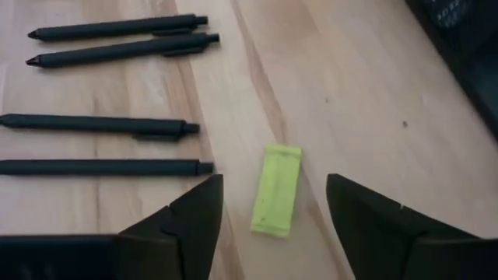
in the cam frame, jaws up or down toward the yellow-green eraser
A. up
B. down
-> B
would 2in of forward travel leave the gripper short of the yellow-green eraser
A. No
B. Yes
-> A
